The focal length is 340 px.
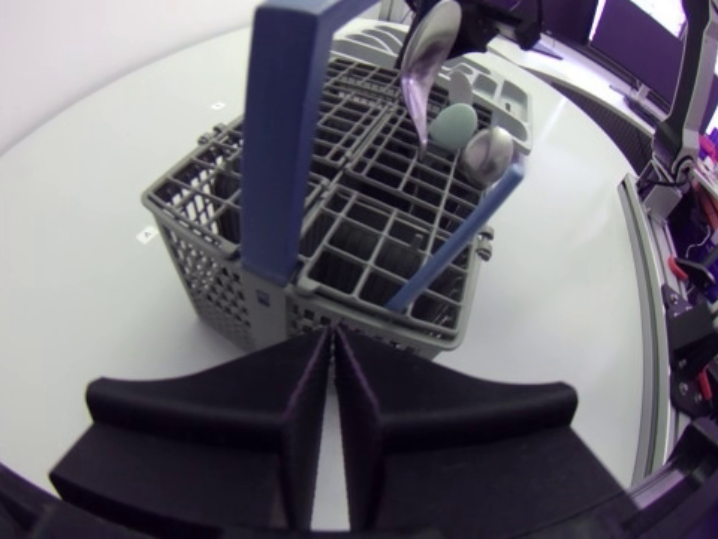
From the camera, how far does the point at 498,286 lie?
0.960 ft

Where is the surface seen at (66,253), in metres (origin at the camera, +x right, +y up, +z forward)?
(-0.264, 0.008, 0.224)

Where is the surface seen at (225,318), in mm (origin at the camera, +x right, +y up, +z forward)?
(-79, -30, 188)

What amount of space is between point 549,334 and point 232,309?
10.40 inches

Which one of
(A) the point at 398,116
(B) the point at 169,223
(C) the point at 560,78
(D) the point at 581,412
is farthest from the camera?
(C) the point at 560,78

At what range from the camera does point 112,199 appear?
0.882 ft

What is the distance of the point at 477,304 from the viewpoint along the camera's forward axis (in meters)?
0.28

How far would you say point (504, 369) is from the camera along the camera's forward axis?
245mm

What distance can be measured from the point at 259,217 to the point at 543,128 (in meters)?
0.65

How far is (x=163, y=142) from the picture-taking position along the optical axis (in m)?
0.33

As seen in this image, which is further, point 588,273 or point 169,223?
point 588,273

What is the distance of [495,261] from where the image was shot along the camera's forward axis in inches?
12.19

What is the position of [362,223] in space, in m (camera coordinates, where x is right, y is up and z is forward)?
(0.002, 0.020, 0.146)

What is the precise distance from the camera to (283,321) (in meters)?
0.14

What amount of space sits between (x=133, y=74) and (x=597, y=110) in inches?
89.44

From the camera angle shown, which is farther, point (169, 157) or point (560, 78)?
point (560, 78)

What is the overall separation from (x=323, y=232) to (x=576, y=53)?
2.62 meters

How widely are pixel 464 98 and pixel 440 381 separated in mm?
217

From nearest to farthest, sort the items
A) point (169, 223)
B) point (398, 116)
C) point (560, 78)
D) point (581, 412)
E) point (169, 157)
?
point (169, 223), point (398, 116), point (581, 412), point (169, 157), point (560, 78)

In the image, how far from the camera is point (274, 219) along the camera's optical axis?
0.314ft

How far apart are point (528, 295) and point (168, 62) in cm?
67.7

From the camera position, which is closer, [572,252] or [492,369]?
[492,369]

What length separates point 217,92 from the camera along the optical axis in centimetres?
41.5
